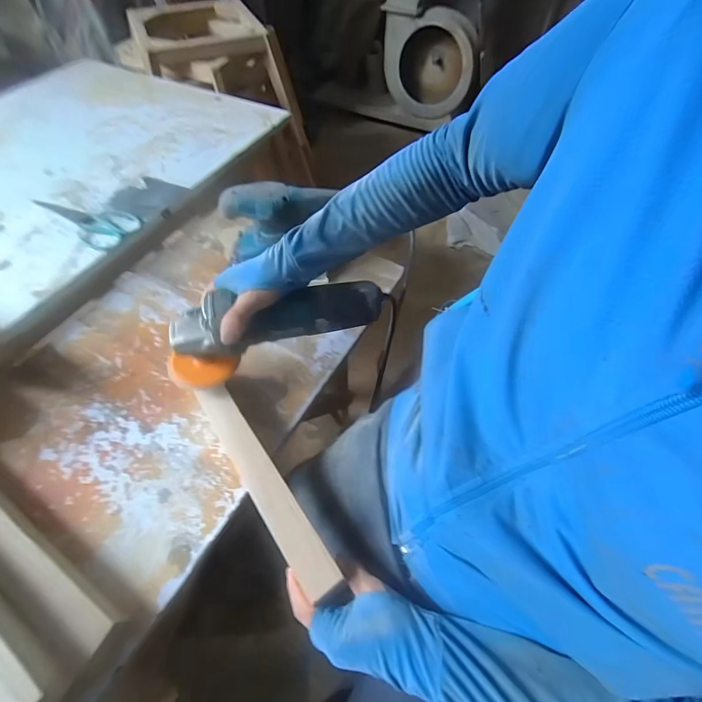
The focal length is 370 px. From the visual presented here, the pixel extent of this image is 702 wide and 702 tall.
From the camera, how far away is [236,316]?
1.386 ft

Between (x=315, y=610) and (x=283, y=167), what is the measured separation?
1.77m

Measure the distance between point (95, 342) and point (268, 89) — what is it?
1.42 metres

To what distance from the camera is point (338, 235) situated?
431 mm

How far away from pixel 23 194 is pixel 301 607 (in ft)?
3.07

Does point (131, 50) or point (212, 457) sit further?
point (131, 50)

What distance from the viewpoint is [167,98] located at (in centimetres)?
102.6

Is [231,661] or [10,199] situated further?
[231,661]

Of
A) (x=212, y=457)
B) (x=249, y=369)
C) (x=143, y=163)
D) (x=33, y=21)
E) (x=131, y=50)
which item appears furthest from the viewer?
(x=33, y=21)

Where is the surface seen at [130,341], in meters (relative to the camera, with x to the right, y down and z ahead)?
(-0.365, -0.016, 0.618)

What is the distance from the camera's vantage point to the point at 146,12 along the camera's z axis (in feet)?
4.88

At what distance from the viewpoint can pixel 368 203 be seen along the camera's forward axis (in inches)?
16.50

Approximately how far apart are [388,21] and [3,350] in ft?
8.62

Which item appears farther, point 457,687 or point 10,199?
point 10,199

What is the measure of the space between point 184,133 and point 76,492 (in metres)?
0.86

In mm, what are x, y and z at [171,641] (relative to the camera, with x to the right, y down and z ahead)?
(-435, 704, 902)

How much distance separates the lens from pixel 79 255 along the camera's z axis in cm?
66.5

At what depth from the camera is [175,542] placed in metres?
0.45

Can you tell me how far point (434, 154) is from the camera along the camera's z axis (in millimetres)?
392

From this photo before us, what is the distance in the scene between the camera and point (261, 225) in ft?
2.03

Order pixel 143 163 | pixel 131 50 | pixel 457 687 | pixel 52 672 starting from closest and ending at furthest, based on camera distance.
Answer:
pixel 457 687
pixel 52 672
pixel 143 163
pixel 131 50

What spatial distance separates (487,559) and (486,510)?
51mm

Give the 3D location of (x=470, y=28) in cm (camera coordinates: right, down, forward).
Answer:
(70.2, -188.8, 218.4)
